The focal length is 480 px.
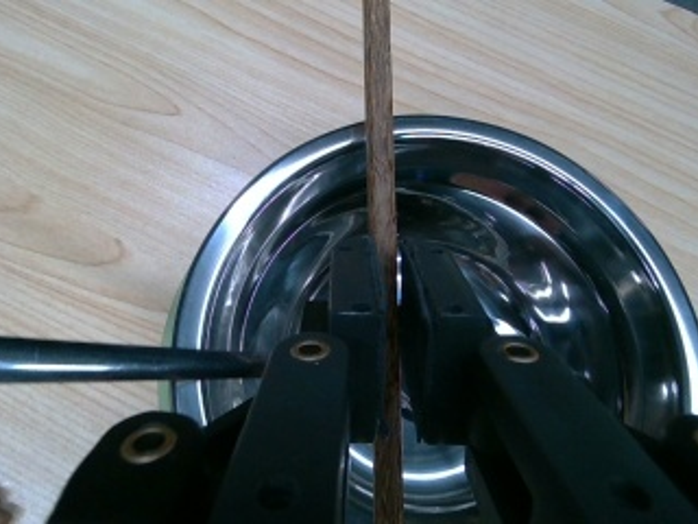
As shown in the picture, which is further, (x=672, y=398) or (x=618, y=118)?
(x=618, y=118)

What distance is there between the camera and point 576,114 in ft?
0.701

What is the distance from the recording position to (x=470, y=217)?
0.510 ft

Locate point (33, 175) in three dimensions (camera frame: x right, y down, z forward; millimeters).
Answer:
(-124, -34, 185)

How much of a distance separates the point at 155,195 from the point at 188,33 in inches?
3.22

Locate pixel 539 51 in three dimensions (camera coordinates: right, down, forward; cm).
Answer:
(9.1, -10.0, 22.5)

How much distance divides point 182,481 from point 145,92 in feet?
0.620

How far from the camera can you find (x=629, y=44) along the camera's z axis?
230 mm

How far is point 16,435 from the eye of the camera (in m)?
0.154

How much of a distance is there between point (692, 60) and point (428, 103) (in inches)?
5.36

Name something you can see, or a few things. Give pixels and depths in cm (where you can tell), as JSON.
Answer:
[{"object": "stick", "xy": [380, 132]}, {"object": "smooth dark metal rod", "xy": [51, 359], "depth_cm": 9.6}, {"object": "bowl", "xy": [561, 271], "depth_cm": 14.8}]

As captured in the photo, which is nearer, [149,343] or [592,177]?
[592,177]

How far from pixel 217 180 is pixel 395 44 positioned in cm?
10.5

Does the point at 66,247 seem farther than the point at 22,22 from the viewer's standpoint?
No

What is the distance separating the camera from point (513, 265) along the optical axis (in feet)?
0.509

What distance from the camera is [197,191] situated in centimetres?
18.7

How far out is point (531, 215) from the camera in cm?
14.9

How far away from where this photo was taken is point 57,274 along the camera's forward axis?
17.2 cm
